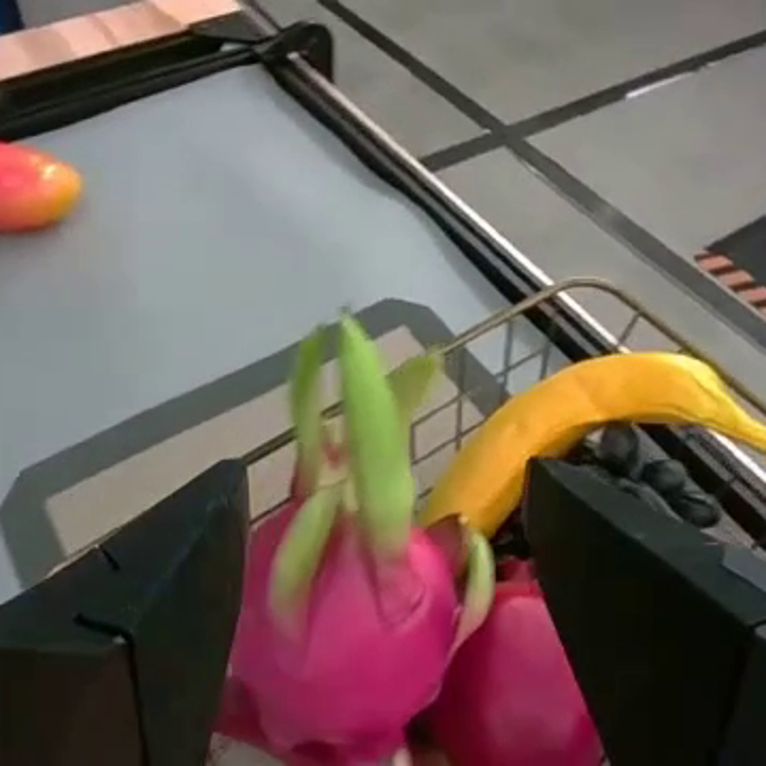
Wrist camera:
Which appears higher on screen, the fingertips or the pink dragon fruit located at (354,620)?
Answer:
the fingertips
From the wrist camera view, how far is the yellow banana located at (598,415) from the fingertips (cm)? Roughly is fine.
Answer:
21
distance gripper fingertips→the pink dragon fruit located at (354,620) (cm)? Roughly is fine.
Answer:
12
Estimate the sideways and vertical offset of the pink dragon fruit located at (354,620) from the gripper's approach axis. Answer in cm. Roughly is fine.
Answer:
1 to the left, 9 down
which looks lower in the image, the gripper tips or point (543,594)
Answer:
point (543,594)
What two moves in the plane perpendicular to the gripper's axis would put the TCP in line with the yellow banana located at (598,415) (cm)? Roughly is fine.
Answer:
10 to the right, 6 down
